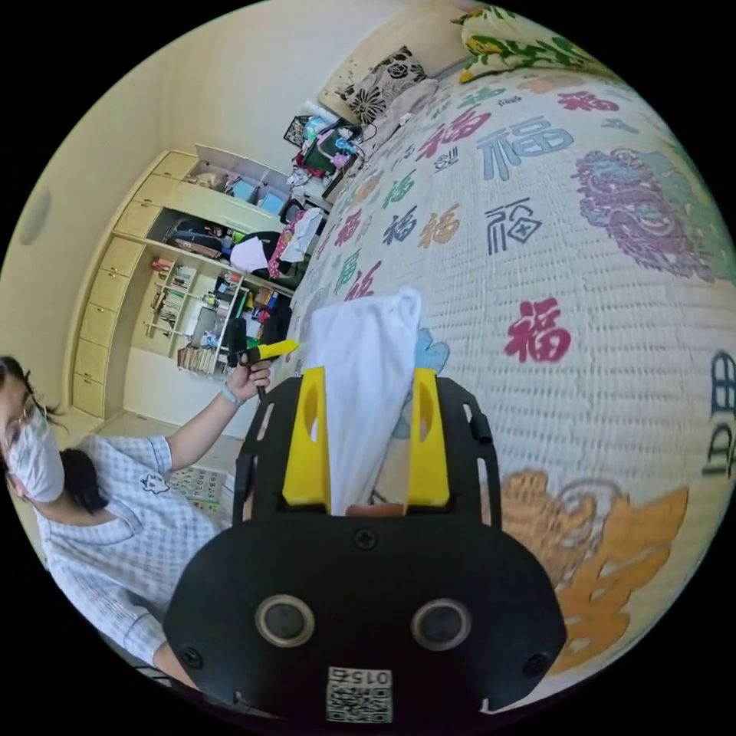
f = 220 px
Which one's nearer, the point at <229, 431> or the point at <309, 486>?
the point at <309, 486>
What's the range from the camera to the point at <209, 392>?
81.2 inches
Depth estimate for the point at <509, 292>, please.
4.8 inches
Which of these is closer to the viewer: the point at <504, 451> or the point at <235, 536>?
the point at <235, 536>
What's the distance from my viewpoint to the point at <421, 206>?
9.2 inches
How far are the point at <209, 392> and the point at <229, 431> from each other?
21.0 inches
